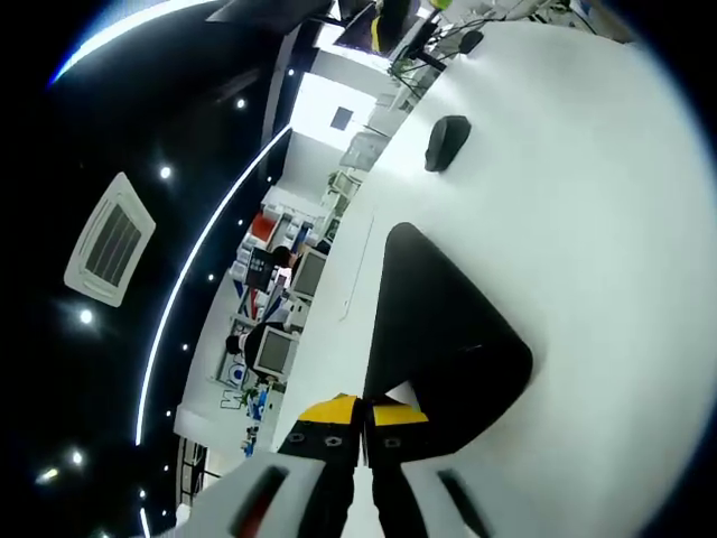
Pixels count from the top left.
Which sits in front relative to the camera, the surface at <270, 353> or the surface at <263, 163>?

surface at <270, 353>

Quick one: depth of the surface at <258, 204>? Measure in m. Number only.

5.2

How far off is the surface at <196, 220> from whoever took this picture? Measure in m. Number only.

3.0

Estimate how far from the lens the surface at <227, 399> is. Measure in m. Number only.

3.8

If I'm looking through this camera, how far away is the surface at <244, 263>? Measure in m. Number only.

4.5

